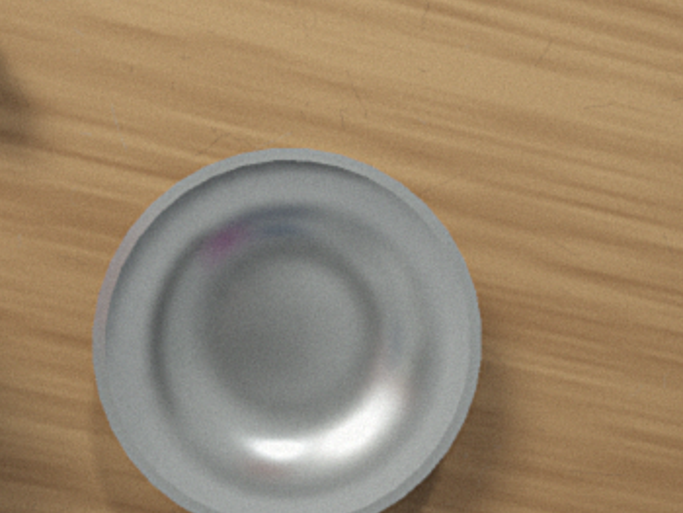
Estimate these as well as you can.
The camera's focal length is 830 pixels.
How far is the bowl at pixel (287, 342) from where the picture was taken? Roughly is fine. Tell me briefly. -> The depth is 9 in.
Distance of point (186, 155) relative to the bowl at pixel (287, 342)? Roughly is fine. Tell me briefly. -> About 2 in apart.
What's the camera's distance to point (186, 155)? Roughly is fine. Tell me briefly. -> 9 in, roughly.
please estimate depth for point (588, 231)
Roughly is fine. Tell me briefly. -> That's 10 in.
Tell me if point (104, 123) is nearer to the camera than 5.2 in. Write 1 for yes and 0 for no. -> 0
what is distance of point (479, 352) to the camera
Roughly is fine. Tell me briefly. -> It's 8 in away.
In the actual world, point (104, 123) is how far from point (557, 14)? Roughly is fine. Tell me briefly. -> Looks like 5 in.
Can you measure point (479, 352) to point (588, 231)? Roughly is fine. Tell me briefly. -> That's roughly 2 in.
